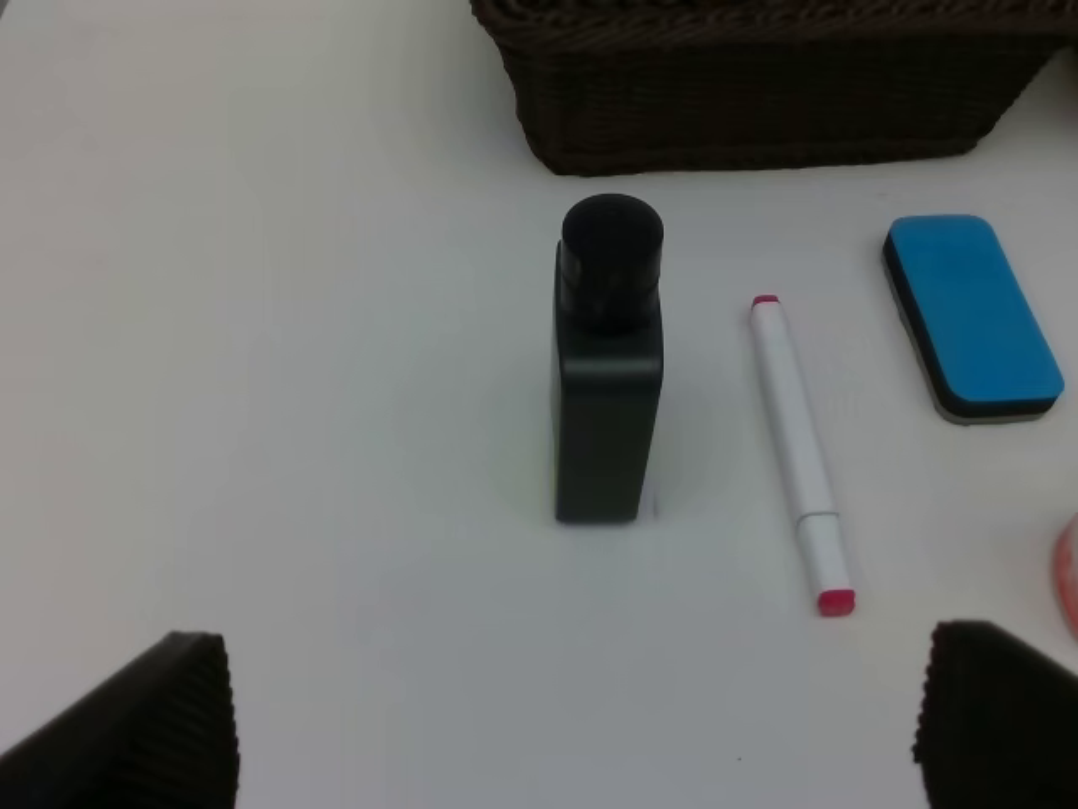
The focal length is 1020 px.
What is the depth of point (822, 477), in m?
0.413
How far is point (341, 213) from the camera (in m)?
0.513
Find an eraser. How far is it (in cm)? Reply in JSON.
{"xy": [971, 312], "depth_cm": 46.2}
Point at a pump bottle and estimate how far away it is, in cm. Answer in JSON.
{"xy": [607, 380], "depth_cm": 33.2}
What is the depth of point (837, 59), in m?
0.467
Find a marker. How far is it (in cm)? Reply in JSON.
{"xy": [799, 449], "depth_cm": 42.2}
